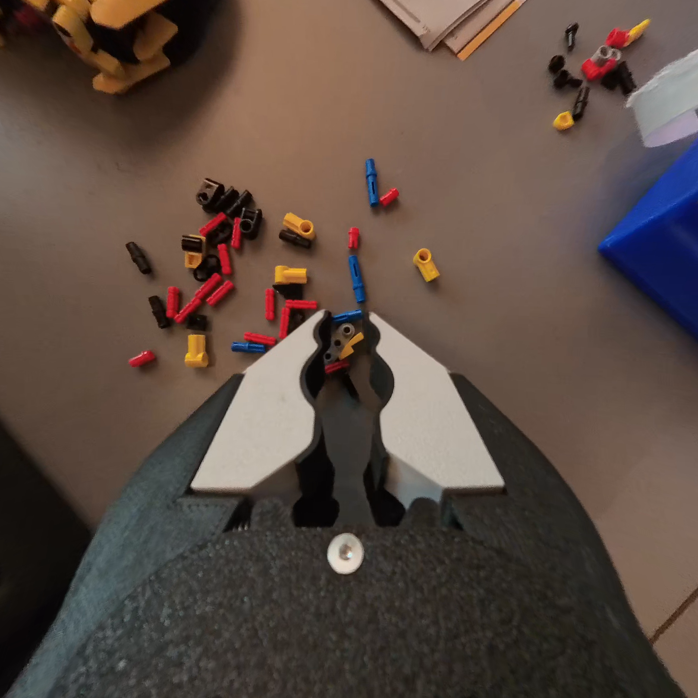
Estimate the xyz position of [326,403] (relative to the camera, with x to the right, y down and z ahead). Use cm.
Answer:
(-1.1, 2.7, 15.2)

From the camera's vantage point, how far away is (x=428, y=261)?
0.492ft

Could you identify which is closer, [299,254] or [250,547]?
[250,547]

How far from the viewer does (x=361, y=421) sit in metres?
0.152

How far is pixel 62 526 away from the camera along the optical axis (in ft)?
0.448

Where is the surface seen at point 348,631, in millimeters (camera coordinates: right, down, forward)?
(0, 39, 42)

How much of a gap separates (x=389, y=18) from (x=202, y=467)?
237 millimetres

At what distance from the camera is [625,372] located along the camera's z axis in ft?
0.518

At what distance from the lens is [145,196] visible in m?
0.154

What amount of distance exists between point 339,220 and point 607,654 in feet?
0.540

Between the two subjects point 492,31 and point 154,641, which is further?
point 492,31

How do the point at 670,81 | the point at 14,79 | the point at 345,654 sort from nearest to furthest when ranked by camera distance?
the point at 345,654 → the point at 670,81 → the point at 14,79

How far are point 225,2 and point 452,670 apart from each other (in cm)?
27.2

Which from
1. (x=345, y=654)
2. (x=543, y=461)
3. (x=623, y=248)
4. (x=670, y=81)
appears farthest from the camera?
(x=623, y=248)

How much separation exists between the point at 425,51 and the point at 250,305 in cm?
17.0

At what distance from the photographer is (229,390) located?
0.291 ft

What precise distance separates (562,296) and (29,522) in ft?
0.902

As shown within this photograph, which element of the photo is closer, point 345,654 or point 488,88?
point 345,654

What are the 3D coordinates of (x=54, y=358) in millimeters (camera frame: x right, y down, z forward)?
(-145, 4, 149)

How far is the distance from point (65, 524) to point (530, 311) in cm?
24.6

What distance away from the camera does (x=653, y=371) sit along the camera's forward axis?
158mm

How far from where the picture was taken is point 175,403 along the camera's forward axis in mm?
150

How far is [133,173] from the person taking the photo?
155 millimetres
